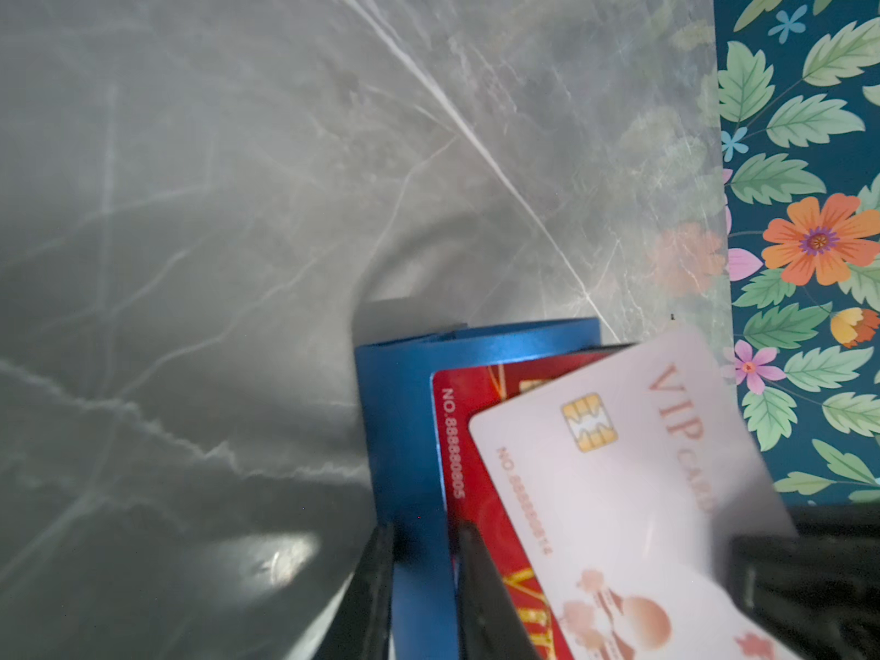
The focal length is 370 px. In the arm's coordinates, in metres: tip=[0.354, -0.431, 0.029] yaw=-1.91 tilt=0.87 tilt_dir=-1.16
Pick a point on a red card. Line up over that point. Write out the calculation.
Red card: pixel (468, 390)
Spot straight below the gripper: (425, 545)
Error right in the image ≈ -0.005 m (measured parallel to the ground, though from here the point appears right of the landing spot)
Error up in the image ≈ 0.038 m
Image right, in the arm's axes = (cos(yaw), sin(yaw)) = (cos(-1.91), sin(-1.91)) = (-0.333, -0.943)
Image up, in the arm's axes = (-sin(yaw), cos(yaw)) = (0.943, -0.333)
Move = error right × image right + error up × image up = -0.005 × (-0.333, -0.943) + 0.038 × (0.943, -0.333) = (0.037, -0.008) m
Target = tip + move = (0.354, -0.431) + (0.037, -0.008) = (0.391, -0.439) m
Length of the move = √(0.037² + (-0.008)²) = 0.038 m
Lined up to begin with (within 0.02 m)? 0.038 ≥ 0.02, so no
